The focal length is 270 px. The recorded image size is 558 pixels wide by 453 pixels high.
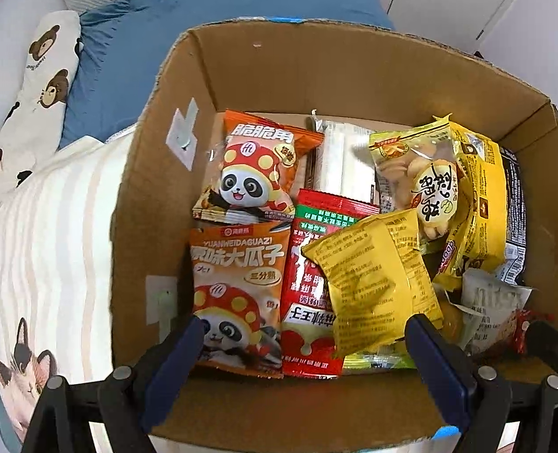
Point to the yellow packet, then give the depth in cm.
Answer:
(373, 281), 15.7 cm

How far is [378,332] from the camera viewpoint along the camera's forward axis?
151 mm

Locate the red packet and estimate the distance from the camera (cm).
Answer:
[312, 292], 18.2 cm

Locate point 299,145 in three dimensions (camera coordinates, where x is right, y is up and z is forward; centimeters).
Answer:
(1.5, 6.3, 20.6)

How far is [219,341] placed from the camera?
166 mm

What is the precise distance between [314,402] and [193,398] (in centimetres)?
7.6

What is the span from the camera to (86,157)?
237 millimetres

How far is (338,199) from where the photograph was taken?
19.4 cm

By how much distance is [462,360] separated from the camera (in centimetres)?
6.8

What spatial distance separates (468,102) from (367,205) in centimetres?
14.7

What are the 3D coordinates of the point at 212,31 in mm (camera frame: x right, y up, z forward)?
(-50, 138, 153)

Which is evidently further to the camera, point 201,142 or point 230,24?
point 201,142

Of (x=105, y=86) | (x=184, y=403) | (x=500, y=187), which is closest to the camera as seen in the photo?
(x=184, y=403)

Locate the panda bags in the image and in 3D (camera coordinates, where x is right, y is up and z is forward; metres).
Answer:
(237, 292), at (-0.028, -0.044, 0.175)

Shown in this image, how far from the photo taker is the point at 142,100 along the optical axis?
2.202 feet

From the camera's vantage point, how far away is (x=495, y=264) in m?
0.18

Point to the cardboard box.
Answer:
(345, 71)

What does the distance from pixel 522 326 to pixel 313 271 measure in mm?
192

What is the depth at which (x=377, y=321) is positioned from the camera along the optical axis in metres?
0.15

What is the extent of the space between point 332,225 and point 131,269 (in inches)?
5.25

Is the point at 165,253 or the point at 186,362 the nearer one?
the point at 186,362
